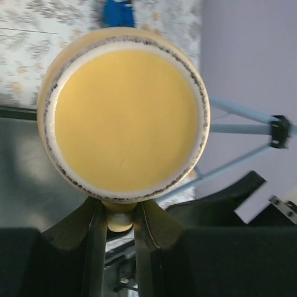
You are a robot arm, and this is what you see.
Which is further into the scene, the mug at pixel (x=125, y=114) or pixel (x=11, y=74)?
Pixel (x=11, y=74)
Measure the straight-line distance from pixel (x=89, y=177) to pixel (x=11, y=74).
Around 35.0cm
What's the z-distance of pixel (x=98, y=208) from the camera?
Around 10.1cm
